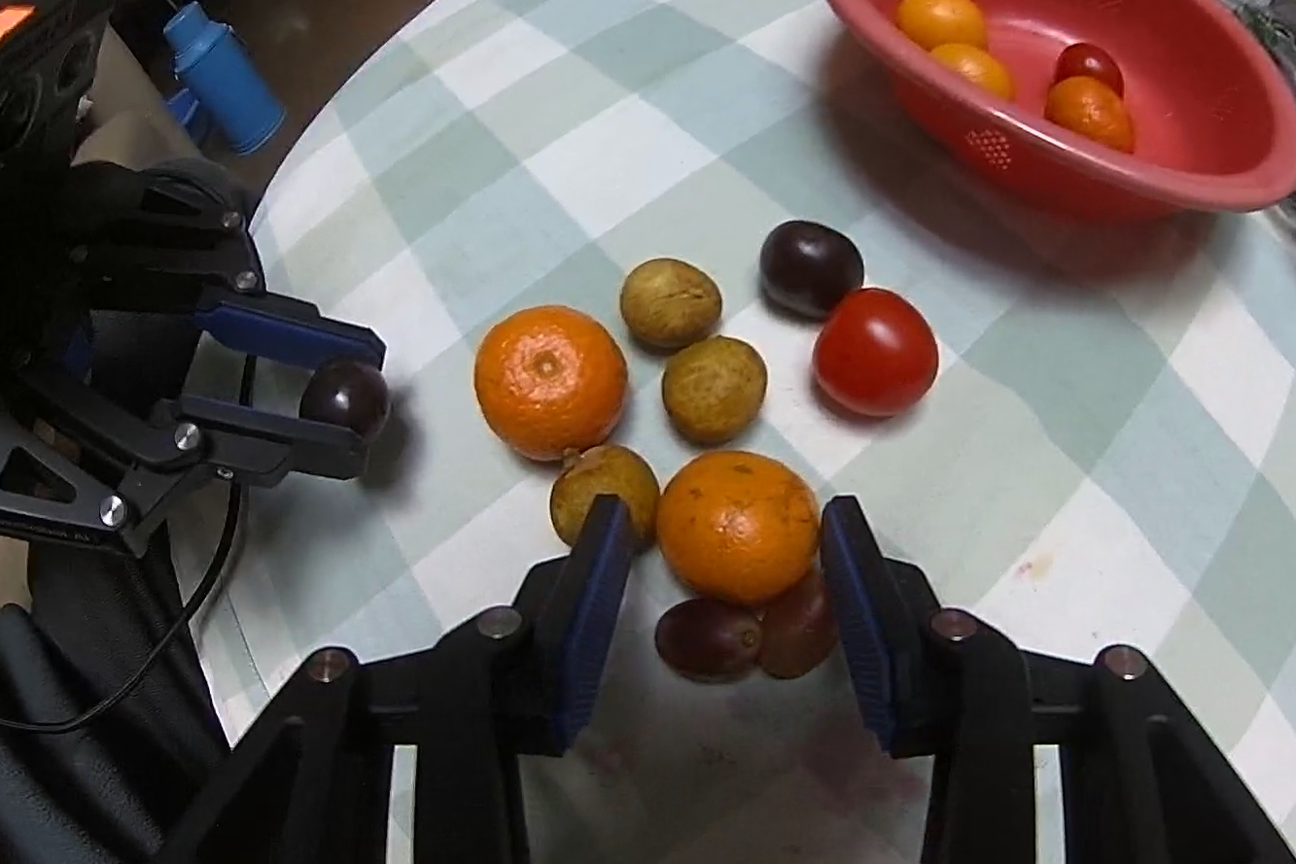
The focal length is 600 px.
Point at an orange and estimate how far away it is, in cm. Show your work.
Position in the image: (551, 373)
Endpoints: (523, 310), (579, 449)
Span in the image = √((579 − 523)² + (449 − 310)²) = 150 px
Real span ≈ 3.7 cm
Distance = focal length × real span ÷ span in the image = 600 × 3.7 ÷ 150 = 14.8 cm
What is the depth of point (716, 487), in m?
0.126
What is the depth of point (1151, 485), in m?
0.140
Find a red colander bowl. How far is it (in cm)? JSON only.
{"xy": [1123, 14], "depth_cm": 19.9}
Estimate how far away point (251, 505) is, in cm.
16.0
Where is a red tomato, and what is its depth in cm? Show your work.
Position in the image: (875, 351)
Endpoints: (831, 398), (918, 312)
Span in the image = √((918 − 831)² + (398 − 312)²) = 122 px
Real span ≈ 3.1 cm
Distance = focal length × real span ÷ span in the image = 600 × 3.1 ÷ 122 = 15.2 cm
